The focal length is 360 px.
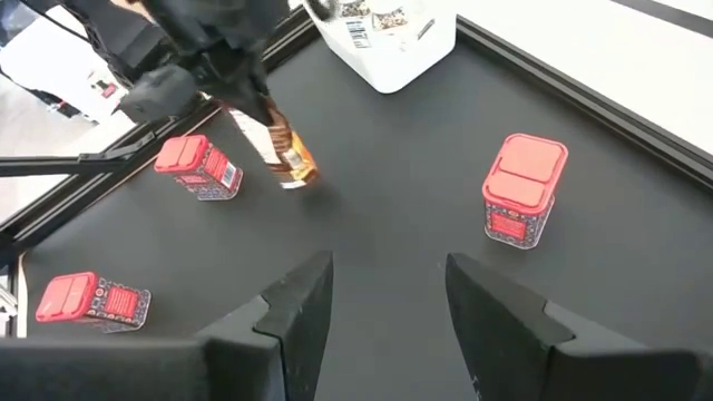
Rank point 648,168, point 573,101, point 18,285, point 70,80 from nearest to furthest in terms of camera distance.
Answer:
point 648,168
point 573,101
point 18,285
point 70,80

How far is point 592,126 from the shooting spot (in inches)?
14.35

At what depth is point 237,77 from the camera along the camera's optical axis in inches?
11.49

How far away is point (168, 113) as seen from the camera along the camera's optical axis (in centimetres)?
24.6

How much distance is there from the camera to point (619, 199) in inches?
12.74

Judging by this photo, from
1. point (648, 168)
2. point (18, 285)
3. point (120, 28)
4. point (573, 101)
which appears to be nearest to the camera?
point (648, 168)

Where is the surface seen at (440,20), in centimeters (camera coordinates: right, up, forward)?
(9.7, 21.5, 42.5)

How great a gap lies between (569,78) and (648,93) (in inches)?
2.91

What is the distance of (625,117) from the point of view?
1.122ft

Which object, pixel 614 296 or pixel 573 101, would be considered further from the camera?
pixel 573 101

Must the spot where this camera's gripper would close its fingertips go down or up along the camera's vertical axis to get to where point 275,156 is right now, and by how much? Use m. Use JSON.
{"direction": "up", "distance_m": 0.065}

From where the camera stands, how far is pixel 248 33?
260 millimetres

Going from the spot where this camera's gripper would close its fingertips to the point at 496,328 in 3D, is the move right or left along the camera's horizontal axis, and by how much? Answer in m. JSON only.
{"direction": "right", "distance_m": 0.017}

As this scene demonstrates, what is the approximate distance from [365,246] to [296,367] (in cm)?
31.7

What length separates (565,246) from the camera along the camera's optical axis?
1.051 ft

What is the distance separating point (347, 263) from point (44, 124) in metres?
3.151

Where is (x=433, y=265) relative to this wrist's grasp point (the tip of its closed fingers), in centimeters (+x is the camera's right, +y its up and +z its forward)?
(6.2, -4.3, 24.1)

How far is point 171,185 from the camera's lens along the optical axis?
531 mm

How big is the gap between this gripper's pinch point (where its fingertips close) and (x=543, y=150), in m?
0.222

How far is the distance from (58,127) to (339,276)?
2.950 metres

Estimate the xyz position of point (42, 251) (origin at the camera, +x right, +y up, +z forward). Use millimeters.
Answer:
(-495, -77, 560)

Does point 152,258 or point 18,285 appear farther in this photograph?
point 18,285

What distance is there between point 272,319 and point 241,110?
0.965 ft

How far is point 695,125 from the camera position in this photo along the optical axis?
32.7 centimetres

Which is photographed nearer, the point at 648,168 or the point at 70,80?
the point at 648,168

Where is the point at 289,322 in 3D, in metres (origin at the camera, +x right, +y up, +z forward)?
(-0.012, -0.021, 0.064)
